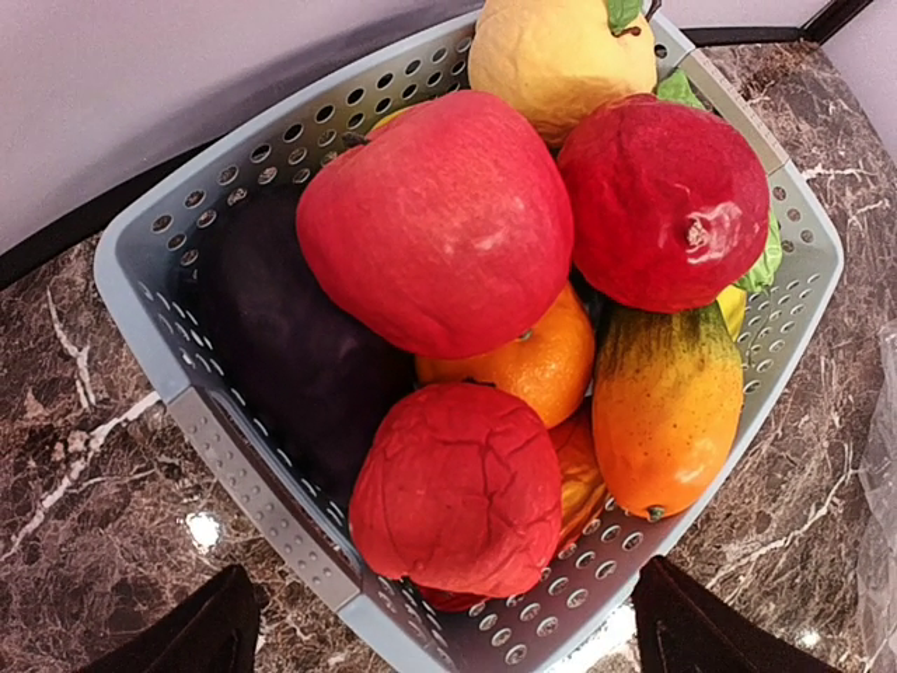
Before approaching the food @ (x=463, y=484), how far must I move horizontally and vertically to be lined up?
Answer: Right by 0.2 in and up by 0.2 in
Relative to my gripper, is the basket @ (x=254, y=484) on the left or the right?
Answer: Left
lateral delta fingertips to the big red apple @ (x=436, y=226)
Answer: Left by 0.1 in
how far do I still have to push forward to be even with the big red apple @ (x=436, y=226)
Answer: 1.6 in
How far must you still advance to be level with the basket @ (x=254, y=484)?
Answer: 1.4 in
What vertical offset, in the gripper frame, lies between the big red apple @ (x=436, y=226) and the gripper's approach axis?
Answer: Up by 2.7 in
